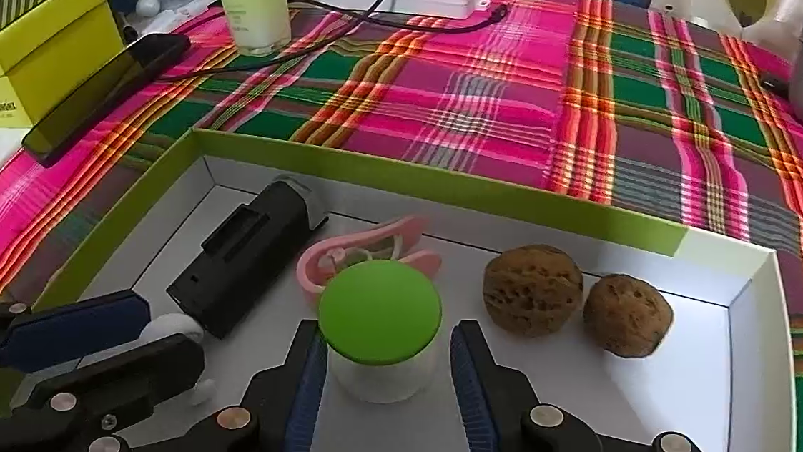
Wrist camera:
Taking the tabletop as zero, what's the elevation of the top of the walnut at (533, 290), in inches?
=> approx. 1.1in
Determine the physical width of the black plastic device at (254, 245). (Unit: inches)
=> approx. 1.1in
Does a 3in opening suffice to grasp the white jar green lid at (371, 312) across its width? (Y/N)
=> Y
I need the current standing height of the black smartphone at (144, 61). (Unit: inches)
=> approx. 0.7in
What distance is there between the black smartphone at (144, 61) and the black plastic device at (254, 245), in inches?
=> approx. 10.0in
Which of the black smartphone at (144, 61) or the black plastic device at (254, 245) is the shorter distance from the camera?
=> the black plastic device
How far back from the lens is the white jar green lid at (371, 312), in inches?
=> approx. 4.5in
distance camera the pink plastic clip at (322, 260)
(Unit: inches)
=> approx. 5.9in
